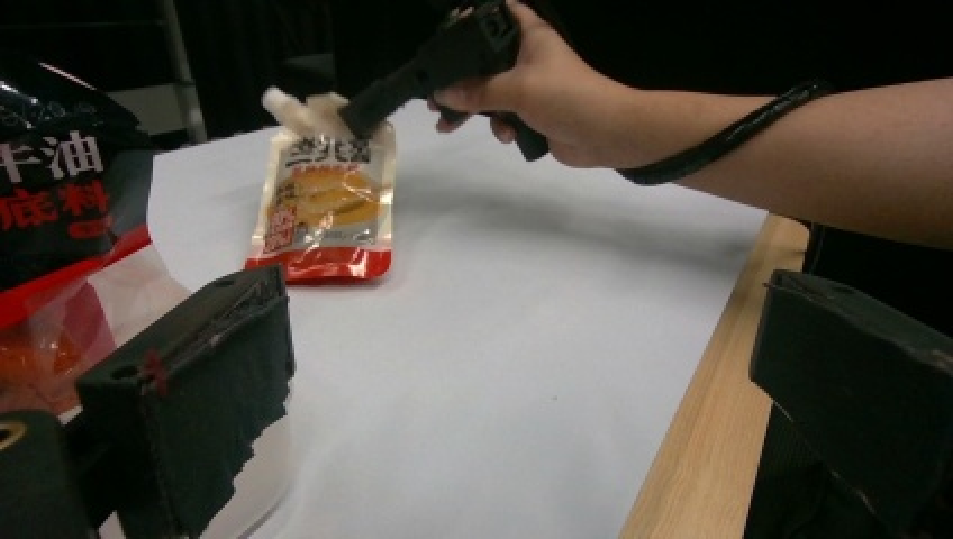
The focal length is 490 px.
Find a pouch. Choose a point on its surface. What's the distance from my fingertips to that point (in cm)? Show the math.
Where the fingertips would meet: pixel (518, 302), depth ≈ 11.4 cm
Pouch: pixel (329, 207), depth ≈ 33.4 cm
Forward = object depth − fingertip depth = 33.4 − 11.4 = 22.0 cm
Right of the fingertips ≈ -11.1 cm
Down from the fingertips ≈ -5.1 cm
Total distance = √(forward² + right² + down²) = √(22.0² + (-11.1)² + (-5.1)²) = 25.2 cm
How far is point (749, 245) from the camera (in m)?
0.39
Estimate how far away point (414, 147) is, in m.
0.53
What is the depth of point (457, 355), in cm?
25.9
